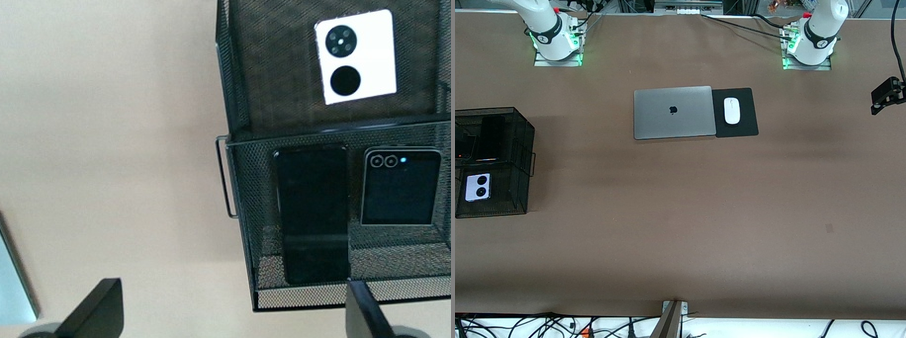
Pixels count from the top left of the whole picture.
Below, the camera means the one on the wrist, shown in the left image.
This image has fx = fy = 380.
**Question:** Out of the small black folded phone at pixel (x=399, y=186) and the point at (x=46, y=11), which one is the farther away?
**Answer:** It would be the point at (x=46, y=11).

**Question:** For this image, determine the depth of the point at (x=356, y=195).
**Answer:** It's 38.5 cm away.

